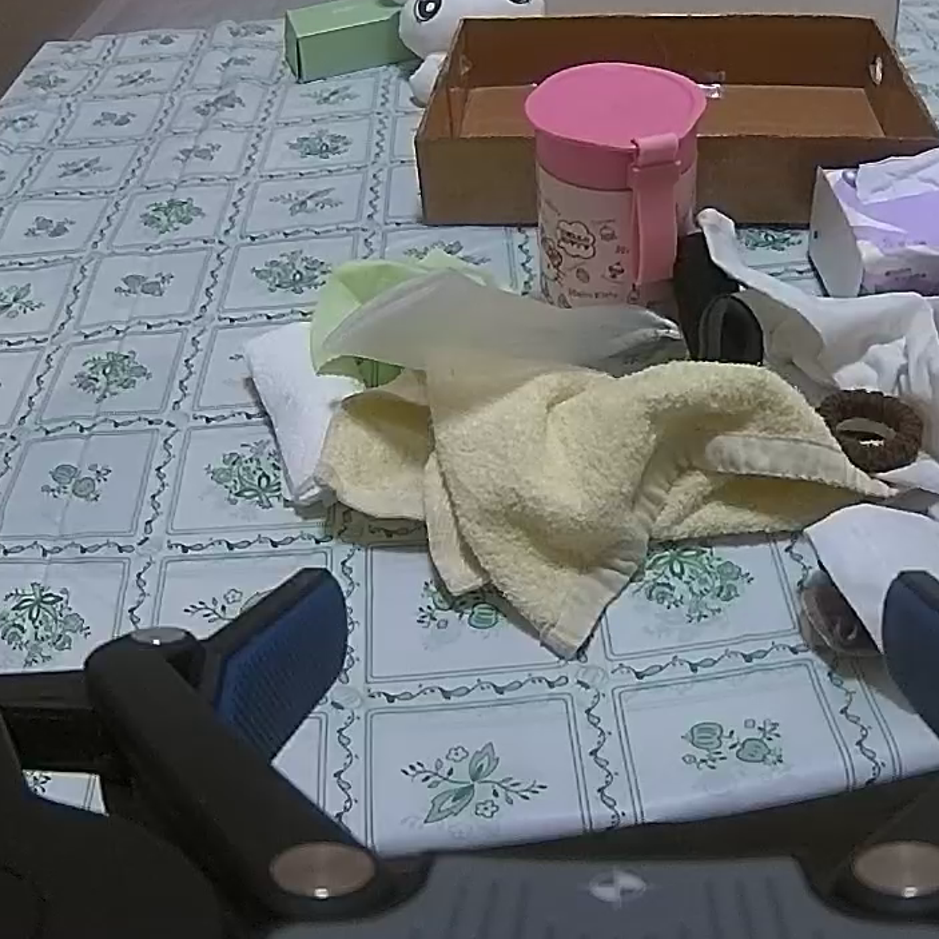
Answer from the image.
A curtain drawn sideways across the camera's view hides the purple tissue pack sooner than the pink-lidded cup. Was it drawn from the left or right? -> right
Seen from the camera, does reaching the pink-lidded cup from its left put the hand between the purple tissue pack and the pink-lidded cup? -> no
If the open brown cardboard box located at (787, 174) were pushed to the right in the image, would it end up nearer the photo's centre? -> no
